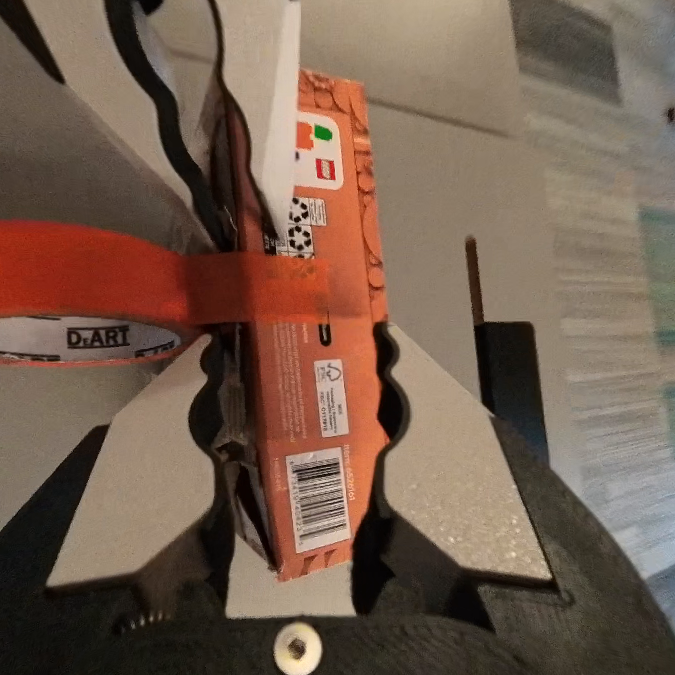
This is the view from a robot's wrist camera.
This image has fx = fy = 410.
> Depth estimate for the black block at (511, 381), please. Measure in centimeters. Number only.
57.6
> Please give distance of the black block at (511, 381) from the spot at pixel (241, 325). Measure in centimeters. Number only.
51.3
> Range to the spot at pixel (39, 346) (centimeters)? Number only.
17.0
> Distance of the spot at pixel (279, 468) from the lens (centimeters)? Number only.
13.4
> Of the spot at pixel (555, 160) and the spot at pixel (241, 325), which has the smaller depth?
spot at pixel (241, 325)
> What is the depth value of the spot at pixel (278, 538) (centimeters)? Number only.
12.9
